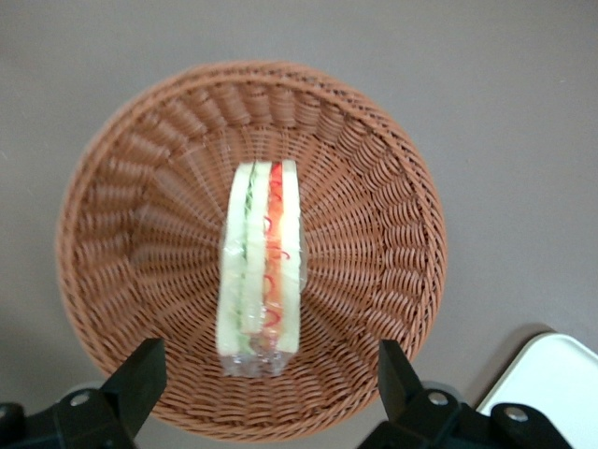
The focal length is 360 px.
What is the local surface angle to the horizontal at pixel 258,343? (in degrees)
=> 14
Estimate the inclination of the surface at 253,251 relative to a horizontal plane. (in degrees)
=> 40
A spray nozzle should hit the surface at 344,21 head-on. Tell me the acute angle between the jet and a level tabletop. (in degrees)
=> 90
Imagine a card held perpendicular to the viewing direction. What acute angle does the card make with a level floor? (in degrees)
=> 6
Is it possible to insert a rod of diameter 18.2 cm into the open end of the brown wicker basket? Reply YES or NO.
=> YES
